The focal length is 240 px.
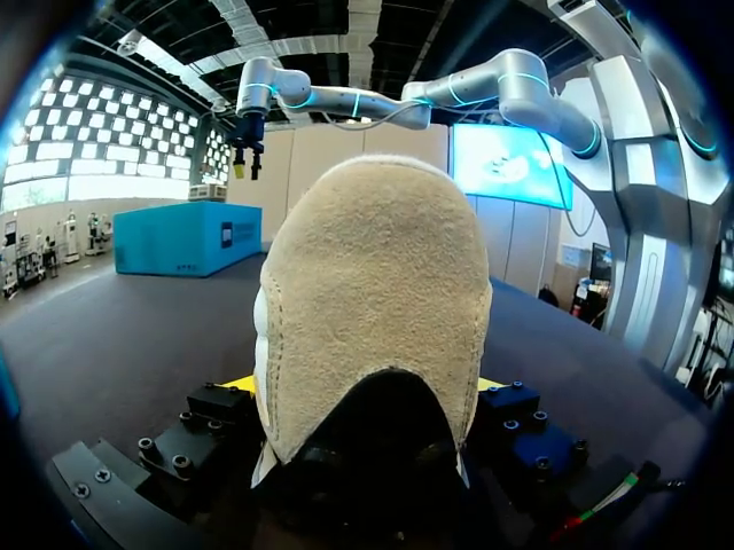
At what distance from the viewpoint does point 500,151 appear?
1.54m

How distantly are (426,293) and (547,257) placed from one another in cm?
310.5

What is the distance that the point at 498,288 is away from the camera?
45.0cm

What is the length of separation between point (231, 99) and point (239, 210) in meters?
5.87

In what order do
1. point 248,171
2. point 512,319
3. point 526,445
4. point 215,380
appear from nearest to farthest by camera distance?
point 526,445, point 215,380, point 512,319, point 248,171

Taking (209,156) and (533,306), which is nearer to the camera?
(533,306)

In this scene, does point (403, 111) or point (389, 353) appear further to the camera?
point (403, 111)

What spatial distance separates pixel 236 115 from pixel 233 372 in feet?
2.19

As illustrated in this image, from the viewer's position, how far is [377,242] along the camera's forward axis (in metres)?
0.06

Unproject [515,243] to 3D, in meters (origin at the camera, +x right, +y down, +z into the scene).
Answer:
(1.604, -0.397, 2.208)

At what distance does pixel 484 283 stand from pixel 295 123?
6.25 meters

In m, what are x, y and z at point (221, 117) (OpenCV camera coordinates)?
(-3.682, -4.211, 4.376)

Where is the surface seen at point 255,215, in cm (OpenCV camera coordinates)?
(-31.6, -18.7, 63.2)

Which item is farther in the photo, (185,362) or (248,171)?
(248,171)

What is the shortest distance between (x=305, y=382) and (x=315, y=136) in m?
2.60

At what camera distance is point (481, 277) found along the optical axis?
61mm

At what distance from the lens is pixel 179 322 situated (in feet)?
0.67

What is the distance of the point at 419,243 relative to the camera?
0.187ft

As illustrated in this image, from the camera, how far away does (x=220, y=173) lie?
4.98 metres

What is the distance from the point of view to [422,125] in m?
0.64

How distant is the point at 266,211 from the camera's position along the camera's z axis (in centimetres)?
238.4

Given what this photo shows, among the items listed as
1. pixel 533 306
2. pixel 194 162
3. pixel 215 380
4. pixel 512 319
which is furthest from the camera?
pixel 194 162

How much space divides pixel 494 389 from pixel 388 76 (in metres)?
6.09
